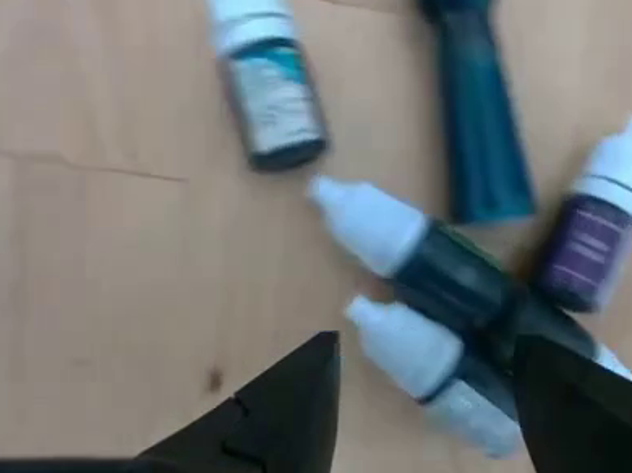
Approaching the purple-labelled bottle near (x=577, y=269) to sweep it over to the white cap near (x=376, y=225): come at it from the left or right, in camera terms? right
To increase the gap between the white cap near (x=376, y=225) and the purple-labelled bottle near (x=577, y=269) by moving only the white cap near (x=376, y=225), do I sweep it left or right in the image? left
